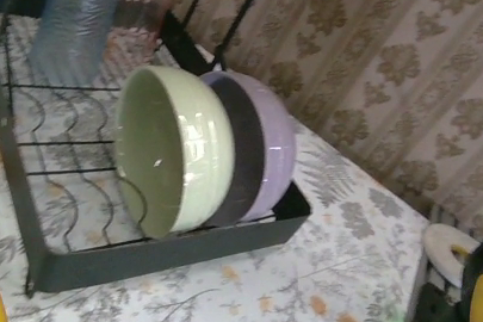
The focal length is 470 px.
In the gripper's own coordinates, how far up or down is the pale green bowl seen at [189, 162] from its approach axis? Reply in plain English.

Move 10.3 centimeters down.

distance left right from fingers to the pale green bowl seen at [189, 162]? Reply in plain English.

Something like 3.1 centimeters left.

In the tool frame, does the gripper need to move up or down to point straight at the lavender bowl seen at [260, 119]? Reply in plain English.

Move down.

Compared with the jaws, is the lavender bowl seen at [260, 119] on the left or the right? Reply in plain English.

Easy: right.

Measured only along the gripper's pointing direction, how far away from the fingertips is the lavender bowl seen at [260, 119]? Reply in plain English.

Roughly 30.3 centimeters.

